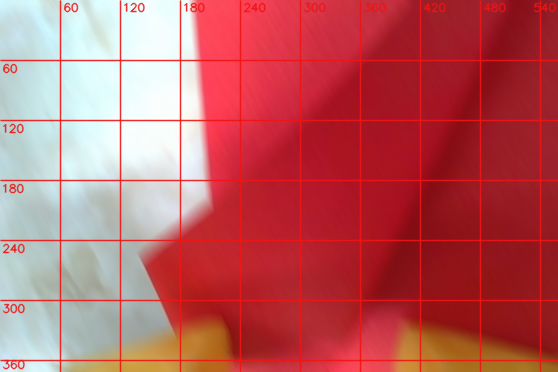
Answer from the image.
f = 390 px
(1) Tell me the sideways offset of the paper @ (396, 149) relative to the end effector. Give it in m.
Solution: 0.015 to the right
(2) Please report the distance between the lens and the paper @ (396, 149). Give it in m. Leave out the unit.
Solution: 0.075
